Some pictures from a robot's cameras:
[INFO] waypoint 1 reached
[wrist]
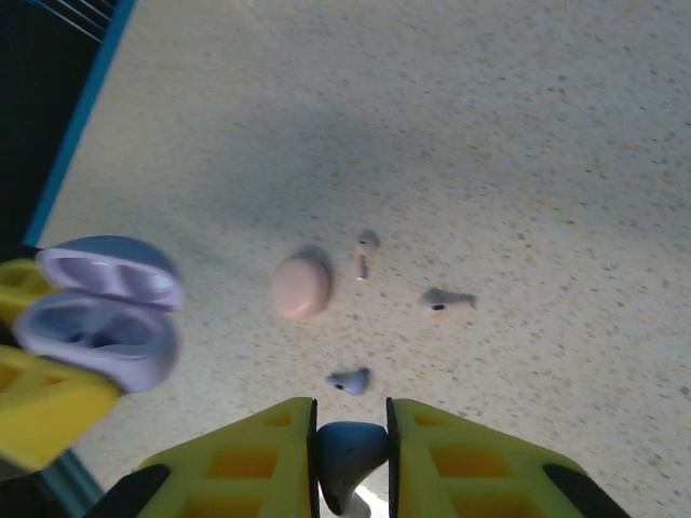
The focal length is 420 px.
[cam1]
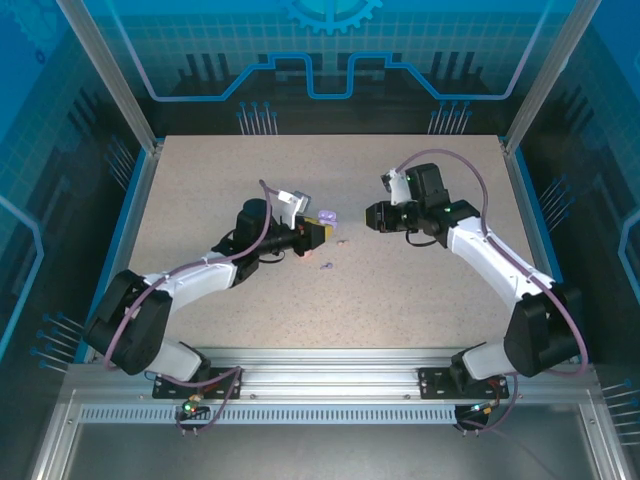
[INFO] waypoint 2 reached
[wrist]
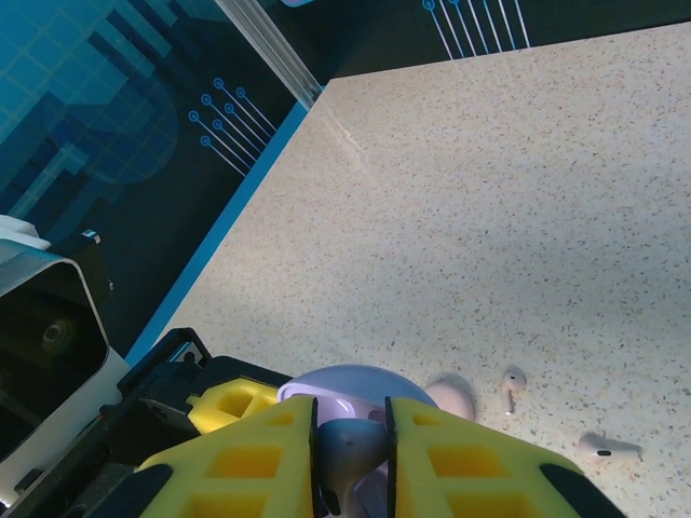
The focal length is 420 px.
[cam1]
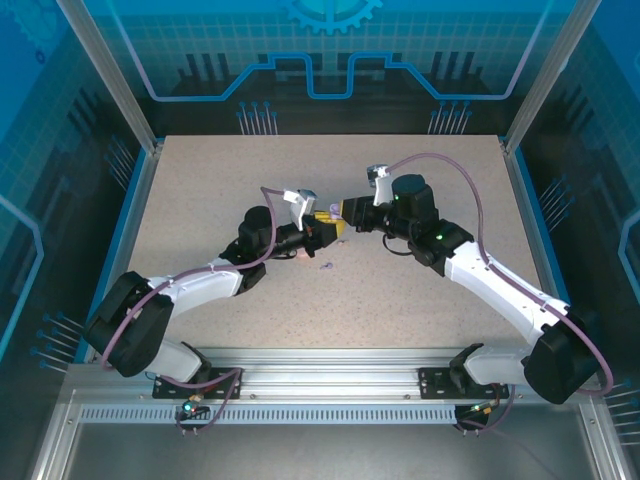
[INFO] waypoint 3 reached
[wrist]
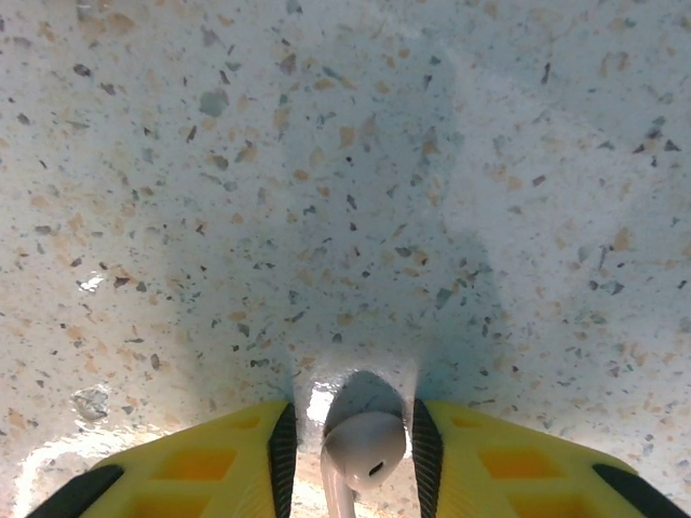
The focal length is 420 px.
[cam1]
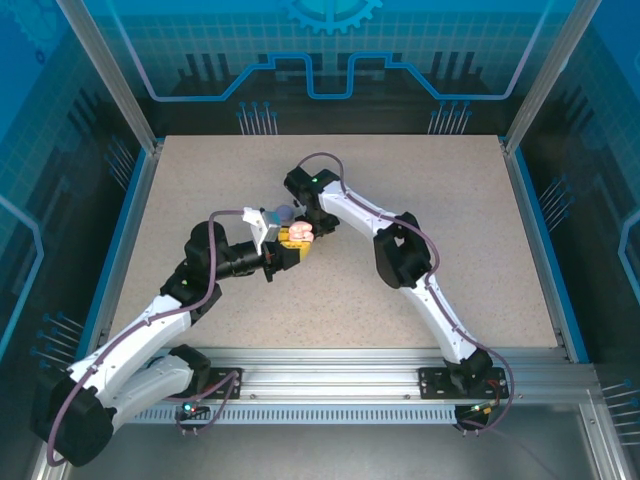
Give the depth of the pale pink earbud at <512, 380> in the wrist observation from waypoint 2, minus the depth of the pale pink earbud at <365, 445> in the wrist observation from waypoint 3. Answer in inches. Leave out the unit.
9.3
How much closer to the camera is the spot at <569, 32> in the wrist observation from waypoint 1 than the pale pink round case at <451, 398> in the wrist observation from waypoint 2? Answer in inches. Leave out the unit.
2.3
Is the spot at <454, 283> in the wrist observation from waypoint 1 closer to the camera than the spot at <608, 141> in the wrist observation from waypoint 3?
no
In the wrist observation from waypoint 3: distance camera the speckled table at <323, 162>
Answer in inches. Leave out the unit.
2.9
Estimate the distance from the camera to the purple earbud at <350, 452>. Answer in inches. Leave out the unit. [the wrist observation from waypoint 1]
3.4
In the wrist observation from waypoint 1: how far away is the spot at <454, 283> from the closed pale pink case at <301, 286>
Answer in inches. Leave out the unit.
4.3
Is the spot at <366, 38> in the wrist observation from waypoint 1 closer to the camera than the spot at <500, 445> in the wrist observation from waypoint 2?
no
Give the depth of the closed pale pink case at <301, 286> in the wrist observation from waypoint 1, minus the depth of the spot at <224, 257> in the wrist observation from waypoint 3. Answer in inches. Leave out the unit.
9.1
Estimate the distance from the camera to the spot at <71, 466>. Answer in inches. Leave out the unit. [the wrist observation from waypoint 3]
3.9
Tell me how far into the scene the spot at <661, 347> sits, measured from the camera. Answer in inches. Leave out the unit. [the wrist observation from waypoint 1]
8.3
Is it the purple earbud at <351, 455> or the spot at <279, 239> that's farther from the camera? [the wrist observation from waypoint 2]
spot at <279, 239>
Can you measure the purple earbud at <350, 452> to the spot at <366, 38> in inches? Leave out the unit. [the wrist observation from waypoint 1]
14.1
